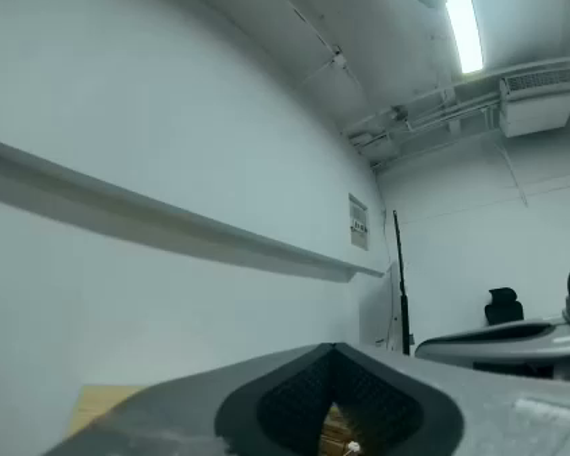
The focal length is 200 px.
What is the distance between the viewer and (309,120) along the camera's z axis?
176.3 centimetres

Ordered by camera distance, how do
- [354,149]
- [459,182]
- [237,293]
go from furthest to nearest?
[354,149] → [459,182] → [237,293]

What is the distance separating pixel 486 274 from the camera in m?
1.351

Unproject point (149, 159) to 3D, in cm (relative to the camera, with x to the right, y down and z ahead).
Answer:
(-57.0, -28.2, 78.5)

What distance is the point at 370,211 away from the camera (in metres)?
2.210

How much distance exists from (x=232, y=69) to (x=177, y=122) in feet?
2.243

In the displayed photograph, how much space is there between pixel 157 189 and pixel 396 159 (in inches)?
104.00

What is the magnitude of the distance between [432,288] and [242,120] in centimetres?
228.5

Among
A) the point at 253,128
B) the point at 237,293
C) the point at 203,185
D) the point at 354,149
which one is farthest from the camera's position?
the point at 354,149

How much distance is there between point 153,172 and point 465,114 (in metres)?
2.852

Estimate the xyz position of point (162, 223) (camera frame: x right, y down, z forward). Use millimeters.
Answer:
(-570, -25, 913)

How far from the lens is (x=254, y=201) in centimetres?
112.3

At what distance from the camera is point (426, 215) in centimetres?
199.7

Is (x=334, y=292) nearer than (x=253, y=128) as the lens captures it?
No

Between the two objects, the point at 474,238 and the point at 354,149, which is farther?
the point at 354,149

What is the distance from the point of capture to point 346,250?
1.651 m

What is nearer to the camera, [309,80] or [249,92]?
[249,92]

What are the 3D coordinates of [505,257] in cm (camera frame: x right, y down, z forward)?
(207.5, 26.1, 124.4)

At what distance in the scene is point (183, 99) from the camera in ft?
3.085

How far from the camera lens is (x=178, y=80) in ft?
3.075

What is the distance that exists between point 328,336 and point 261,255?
2.823 feet

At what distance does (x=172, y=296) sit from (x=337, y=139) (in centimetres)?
202.8

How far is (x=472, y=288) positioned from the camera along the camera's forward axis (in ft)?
4.692
